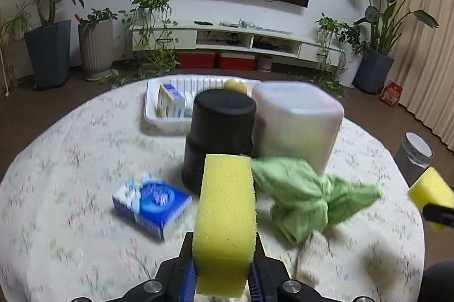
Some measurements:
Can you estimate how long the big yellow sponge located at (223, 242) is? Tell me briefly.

Somewhere around 2.8 inches.

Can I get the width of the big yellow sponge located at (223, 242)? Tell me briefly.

0.9 inches

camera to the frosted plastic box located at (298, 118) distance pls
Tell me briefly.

Maybe 9.7 inches.

